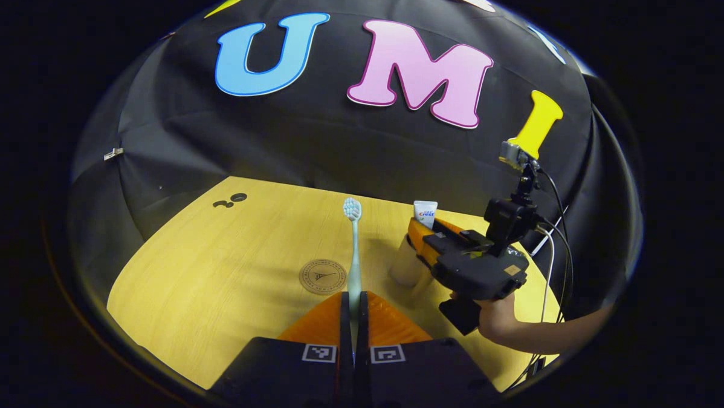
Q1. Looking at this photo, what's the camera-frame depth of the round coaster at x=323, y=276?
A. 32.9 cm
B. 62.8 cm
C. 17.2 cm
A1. A

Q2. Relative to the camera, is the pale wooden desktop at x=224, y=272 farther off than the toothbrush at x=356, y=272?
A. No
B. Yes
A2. B

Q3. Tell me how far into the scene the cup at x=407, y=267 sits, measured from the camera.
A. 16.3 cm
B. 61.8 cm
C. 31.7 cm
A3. C

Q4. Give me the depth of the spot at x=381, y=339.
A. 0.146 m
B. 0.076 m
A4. B

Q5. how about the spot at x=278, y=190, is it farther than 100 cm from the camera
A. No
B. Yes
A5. A

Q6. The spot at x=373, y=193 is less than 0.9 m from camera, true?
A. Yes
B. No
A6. A

